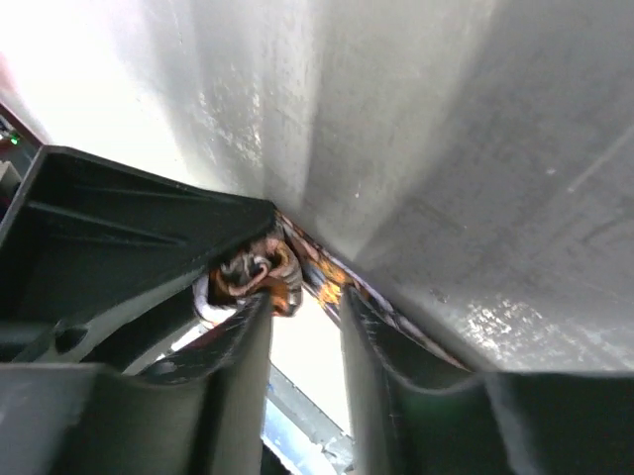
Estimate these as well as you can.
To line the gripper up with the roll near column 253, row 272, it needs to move 2.1 centimeters left.
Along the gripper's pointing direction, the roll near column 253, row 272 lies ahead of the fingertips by 0.7 centimeters.
